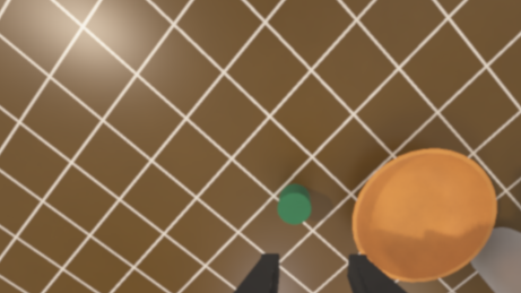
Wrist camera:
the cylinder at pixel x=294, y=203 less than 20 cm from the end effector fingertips Yes.
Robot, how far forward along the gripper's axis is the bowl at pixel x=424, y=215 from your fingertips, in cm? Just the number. 9.4
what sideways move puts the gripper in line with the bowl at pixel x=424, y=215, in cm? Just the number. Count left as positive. -9.7
